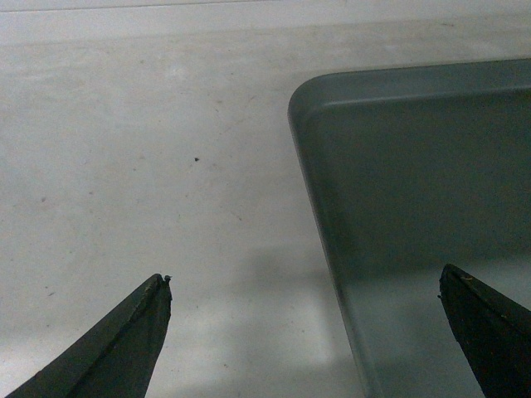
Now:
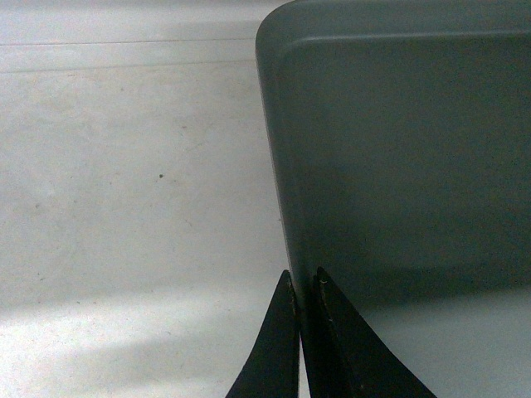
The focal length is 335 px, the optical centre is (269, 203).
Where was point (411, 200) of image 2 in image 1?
out of view
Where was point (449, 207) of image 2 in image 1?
out of view
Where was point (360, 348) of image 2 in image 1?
on the gripper
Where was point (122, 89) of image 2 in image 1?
[142, 61]
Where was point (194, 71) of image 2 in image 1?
[225, 40]
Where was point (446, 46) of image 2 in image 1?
out of view
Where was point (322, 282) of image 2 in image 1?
on the gripper
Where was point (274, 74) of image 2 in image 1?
moved
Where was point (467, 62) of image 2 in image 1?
out of view
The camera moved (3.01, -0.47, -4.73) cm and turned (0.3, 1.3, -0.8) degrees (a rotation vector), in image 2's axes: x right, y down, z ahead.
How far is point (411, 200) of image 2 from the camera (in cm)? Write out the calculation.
In image 1: out of view, so can't triangulate
Estimated depth ~ 12.1 cm
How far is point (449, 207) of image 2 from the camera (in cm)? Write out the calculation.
In image 1: out of view, so can't triangulate
Estimated depth ~ 12.0 cm
